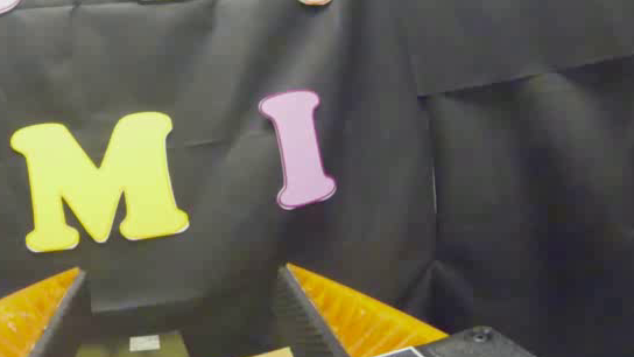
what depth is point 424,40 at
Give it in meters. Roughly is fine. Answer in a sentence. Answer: Point 424,40 sits 1.02 m from the camera.
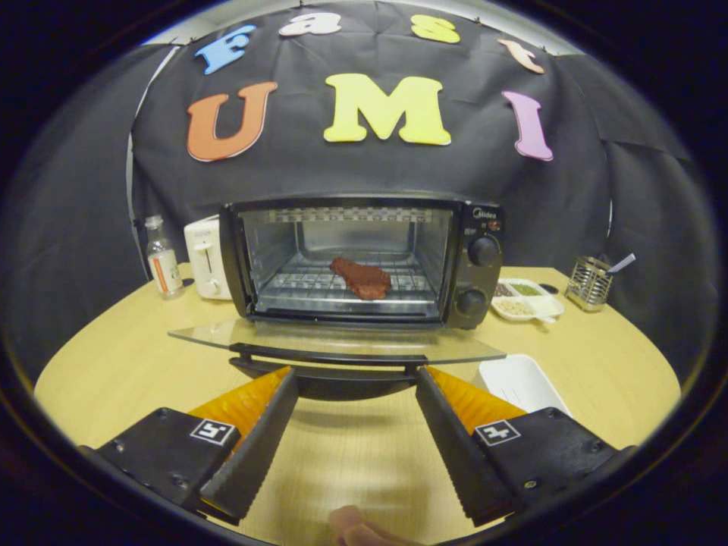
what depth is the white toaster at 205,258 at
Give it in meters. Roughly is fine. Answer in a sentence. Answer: The white toaster at 205,258 sits 0.36 m from the camera.
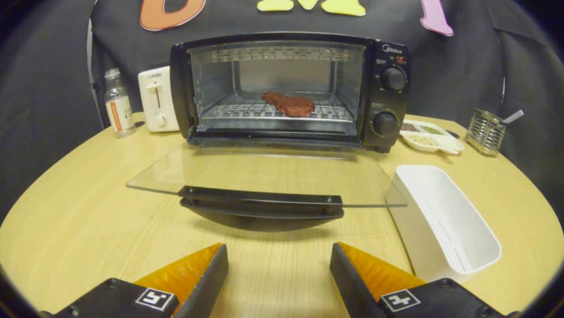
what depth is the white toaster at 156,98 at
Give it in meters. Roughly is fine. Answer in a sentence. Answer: The white toaster at 156,98 sits 0.36 m from the camera.
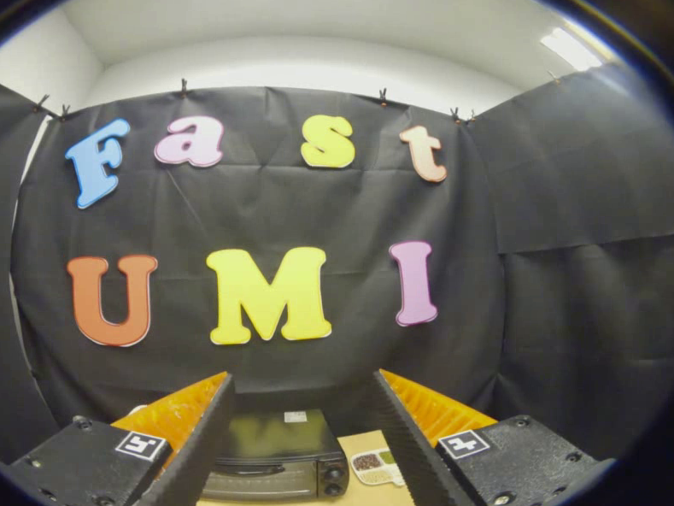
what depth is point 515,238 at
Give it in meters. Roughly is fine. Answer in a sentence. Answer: Point 515,238 sits 0.92 m from the camera.
